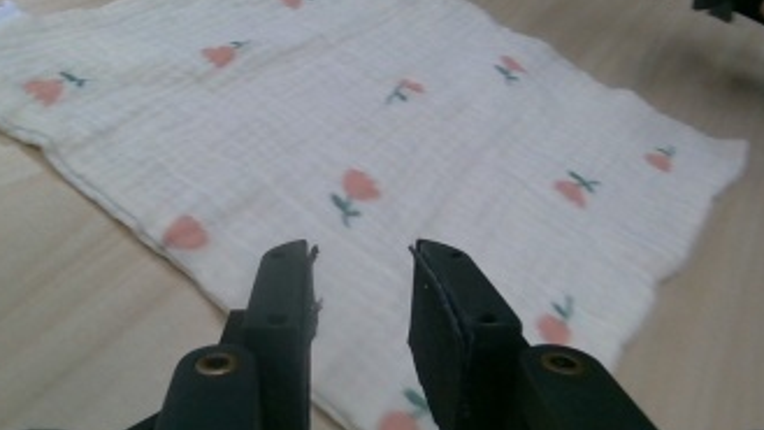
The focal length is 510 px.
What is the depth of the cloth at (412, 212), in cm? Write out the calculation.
Actual span ≈ 28.5 cm
Edge pixels: (93, 7), (620, 347)
Span in pixels = √((620 - 93)² + (347 - 7)²) = 627 px
Depth = focal length × actual span / span in pixels = 510 × 28.5 / 627 = 23.2 cm
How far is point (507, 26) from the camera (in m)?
0.331
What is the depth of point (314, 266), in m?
0.185
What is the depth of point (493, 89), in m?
0.280
